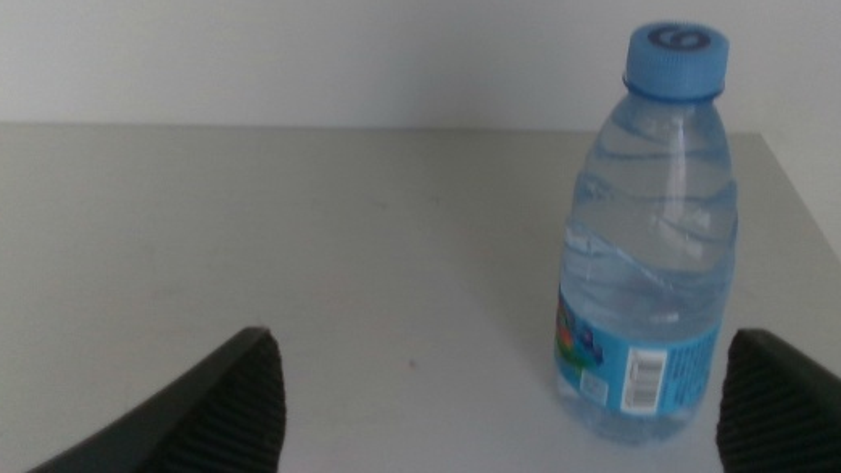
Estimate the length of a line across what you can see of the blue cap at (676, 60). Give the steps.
Actual size ≈ 3.1 cm
Edges: (628, 54), (726, 68)
Size in the image = √((726 - 628)² + (68 - 54)²) = 99 px
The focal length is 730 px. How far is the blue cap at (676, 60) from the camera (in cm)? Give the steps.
Distance from the camera = focal length · actual size / size in the image = 730 · 3.1 / 99 = 22.9 cm
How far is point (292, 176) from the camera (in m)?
0.485
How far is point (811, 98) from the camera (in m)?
0.507
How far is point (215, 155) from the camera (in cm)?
50.5
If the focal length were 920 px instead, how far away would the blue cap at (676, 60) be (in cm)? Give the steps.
Distance from the camera = focal length · actual size / size in the image = 920 · 3.1 / 99 = 28.8 cm
